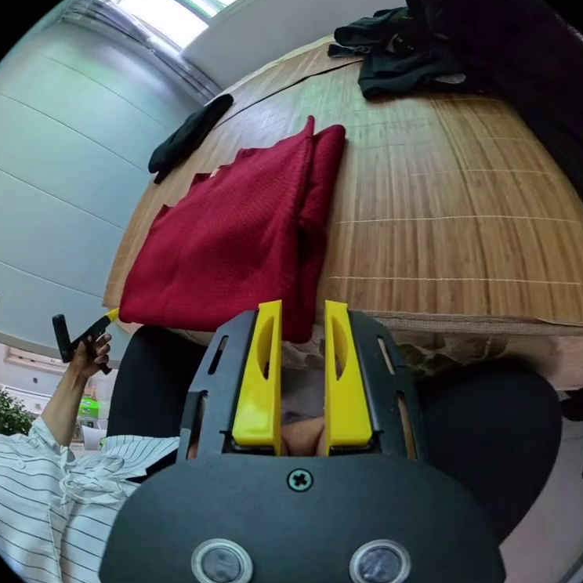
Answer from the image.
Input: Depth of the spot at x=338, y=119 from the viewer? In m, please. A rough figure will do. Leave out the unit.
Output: 0.40
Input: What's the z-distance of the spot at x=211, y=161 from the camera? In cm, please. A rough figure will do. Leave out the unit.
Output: 71
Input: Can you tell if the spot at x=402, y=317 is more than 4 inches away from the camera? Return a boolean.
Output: true
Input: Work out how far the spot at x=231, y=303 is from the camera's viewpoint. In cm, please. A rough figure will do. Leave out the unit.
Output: 32
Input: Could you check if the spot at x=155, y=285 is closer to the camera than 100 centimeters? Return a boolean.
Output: true
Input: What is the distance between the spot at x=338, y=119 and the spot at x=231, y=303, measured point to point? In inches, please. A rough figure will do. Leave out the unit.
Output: 18
